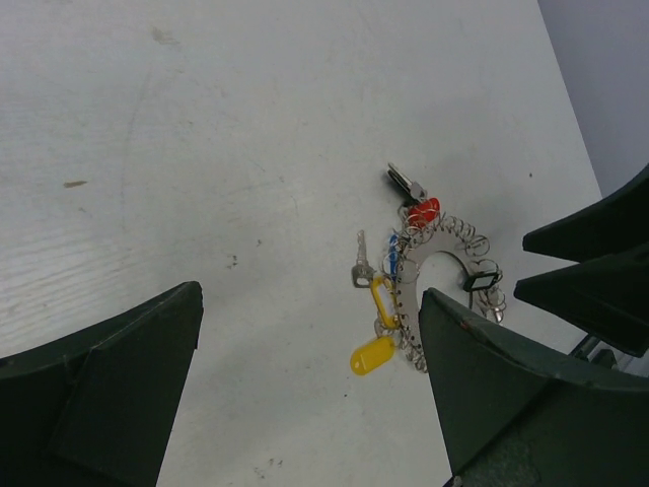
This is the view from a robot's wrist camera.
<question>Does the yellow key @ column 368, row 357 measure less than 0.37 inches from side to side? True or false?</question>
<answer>False.</answer>
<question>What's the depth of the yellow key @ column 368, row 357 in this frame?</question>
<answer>In camera coordinates, the yellow key @ column 368, row 357 has a depth of 34.5 centimeters.</answer>
